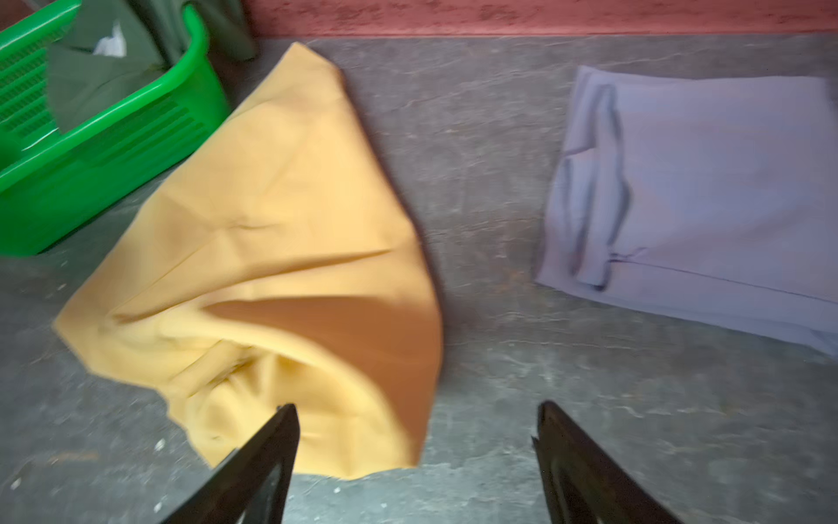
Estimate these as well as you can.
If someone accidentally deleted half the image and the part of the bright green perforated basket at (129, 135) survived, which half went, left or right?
right
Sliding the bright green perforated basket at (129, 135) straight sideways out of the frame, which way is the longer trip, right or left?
right
